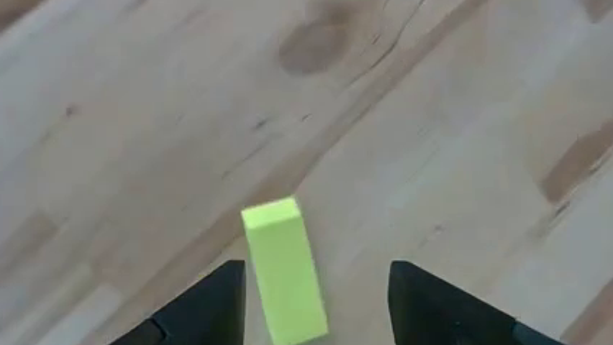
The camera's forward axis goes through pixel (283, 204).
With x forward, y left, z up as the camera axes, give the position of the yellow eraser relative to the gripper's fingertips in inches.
(2.1, 0.4, -0.2)
